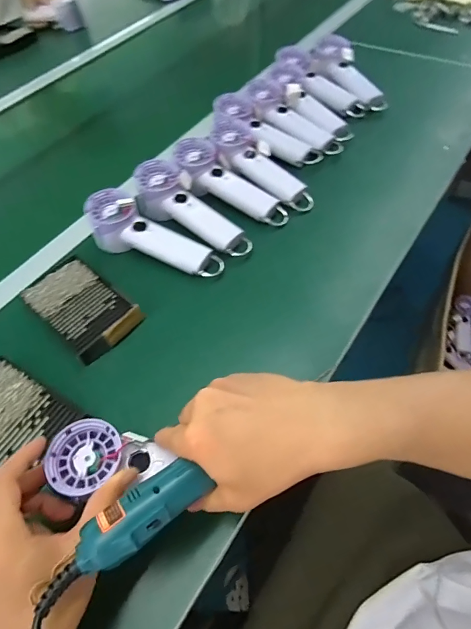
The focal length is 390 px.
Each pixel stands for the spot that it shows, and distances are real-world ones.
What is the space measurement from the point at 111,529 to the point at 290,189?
18.76 inches

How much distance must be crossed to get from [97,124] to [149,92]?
0.638 feet

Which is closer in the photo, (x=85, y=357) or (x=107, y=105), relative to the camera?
(x=85, y=357)

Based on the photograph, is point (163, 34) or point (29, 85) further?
point (163, 34)

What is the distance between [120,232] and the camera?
51.1cm

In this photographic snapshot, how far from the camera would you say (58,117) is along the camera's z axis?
3.671ft

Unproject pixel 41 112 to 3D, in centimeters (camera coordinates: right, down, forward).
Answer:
(-54.5, -56.6, 108.1)

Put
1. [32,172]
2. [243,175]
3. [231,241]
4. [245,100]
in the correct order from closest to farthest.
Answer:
[231,241]
[243,175]
[245,100]
[32,172]

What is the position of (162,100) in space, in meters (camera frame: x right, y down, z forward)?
(-0.237, -0.697, 1.253)

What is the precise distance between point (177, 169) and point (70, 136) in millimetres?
804

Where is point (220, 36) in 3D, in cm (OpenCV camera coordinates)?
(-4.8, -87.4, 121.0)

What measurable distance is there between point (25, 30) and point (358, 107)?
3.042 feet

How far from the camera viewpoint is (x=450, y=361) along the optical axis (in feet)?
3.886

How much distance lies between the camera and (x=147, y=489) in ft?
0.912

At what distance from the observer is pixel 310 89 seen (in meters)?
0.703

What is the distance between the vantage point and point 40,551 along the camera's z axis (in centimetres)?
26.1

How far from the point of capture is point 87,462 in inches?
13.15

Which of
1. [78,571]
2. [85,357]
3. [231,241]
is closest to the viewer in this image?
[78,571]

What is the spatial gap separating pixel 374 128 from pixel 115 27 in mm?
880

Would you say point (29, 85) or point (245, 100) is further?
point (29, 85)

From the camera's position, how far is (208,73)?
1.253 metres

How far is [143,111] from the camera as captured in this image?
4.085 feet

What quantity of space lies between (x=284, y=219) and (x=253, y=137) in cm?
14.4
